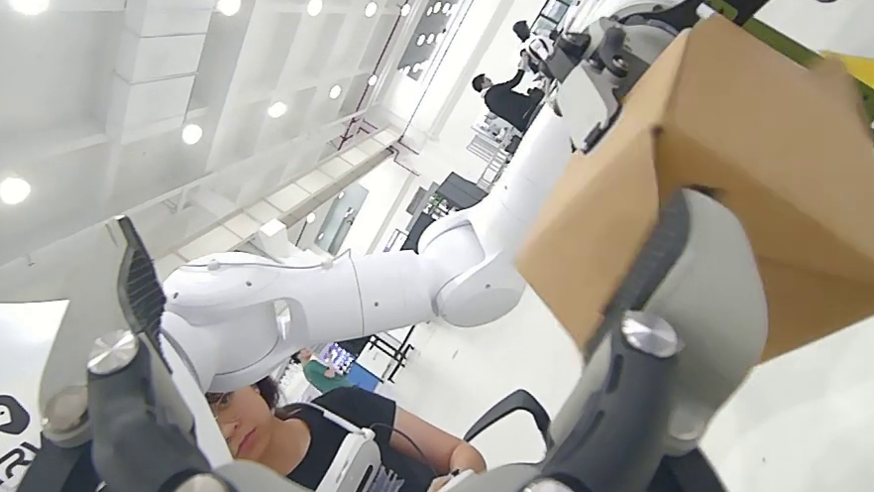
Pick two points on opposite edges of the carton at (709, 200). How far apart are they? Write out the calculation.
Physical size ≈ 13.1 cm
Edges: (526, 278), (870, 133)
Size in the image = √((870 − 526)² + (278 − 133)²) = 373 px
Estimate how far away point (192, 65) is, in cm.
438.9
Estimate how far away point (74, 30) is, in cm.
357.9
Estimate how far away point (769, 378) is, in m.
0.430
